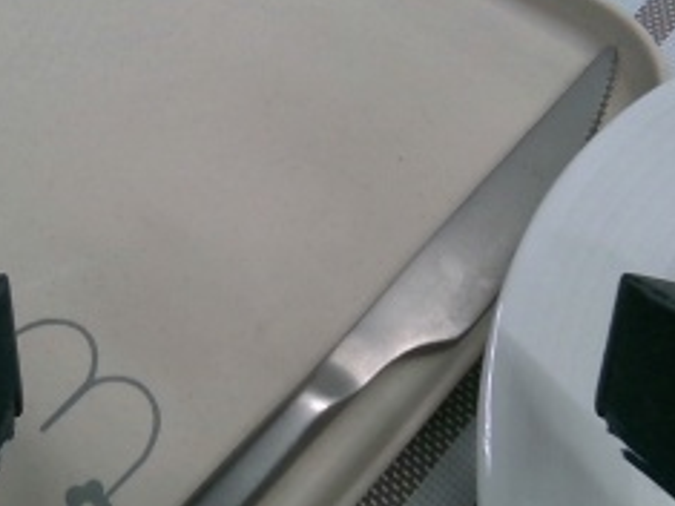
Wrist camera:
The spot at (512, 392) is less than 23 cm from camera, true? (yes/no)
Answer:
yes
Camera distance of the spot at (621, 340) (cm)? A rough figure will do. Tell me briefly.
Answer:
It's about 9 cm away.
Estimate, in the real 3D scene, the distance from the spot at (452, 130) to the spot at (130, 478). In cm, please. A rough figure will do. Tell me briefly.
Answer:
They're about 12 cm apart.
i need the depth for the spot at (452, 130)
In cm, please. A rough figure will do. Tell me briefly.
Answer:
18 cm or so.
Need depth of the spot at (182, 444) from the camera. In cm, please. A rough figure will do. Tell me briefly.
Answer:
It's roughly 14 cm from the lens.
